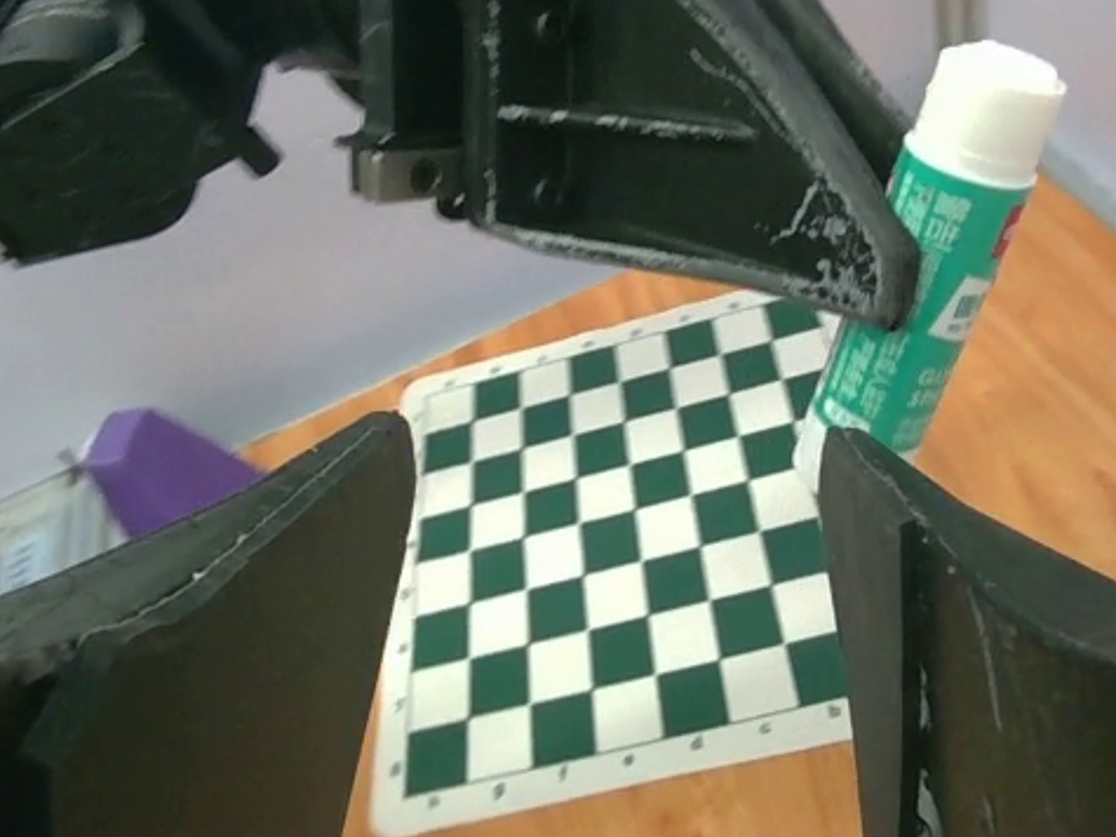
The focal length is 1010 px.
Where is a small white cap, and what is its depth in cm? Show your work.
Position in the image: (983, 125)
Endpoints: (964, 176), (1011, 48)
Apparent size = sqrt((1011 - 964)^2 + (176 - 48)^2) = 136 px
Actual size: about 1.8 cm
Depth = focal length * actual size / apparent size = 1010 * 1.8 / 136 = 13.4 cm
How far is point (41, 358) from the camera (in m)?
0.735
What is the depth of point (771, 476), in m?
0.637
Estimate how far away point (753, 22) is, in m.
0.158
